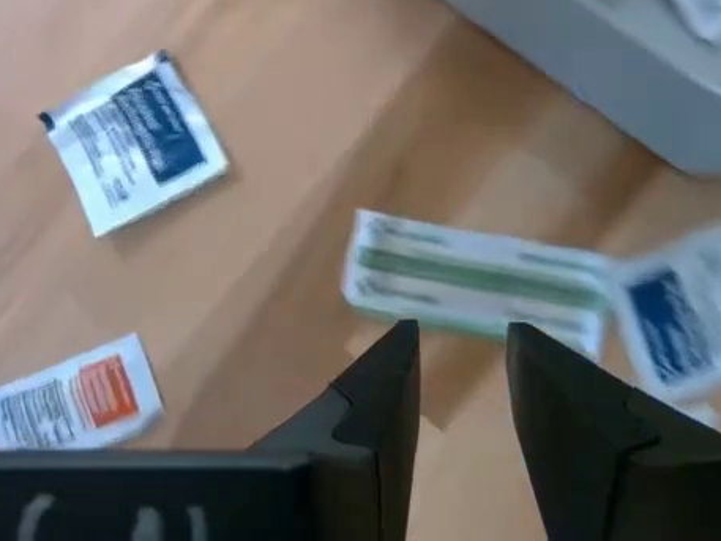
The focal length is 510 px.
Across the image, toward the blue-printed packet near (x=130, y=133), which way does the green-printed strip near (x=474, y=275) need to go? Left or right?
left
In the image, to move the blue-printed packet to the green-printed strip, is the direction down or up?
down
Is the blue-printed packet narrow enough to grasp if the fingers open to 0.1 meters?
yes
